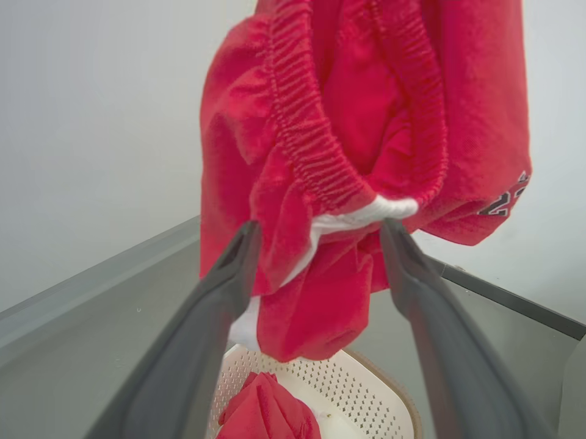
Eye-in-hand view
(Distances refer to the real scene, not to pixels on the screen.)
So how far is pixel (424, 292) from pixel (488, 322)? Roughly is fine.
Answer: about 811 mm
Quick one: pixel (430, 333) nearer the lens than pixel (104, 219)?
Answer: yes
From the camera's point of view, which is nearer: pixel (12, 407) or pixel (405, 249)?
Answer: pixel (405, 249)
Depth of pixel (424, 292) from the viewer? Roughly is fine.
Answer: about 77 mm
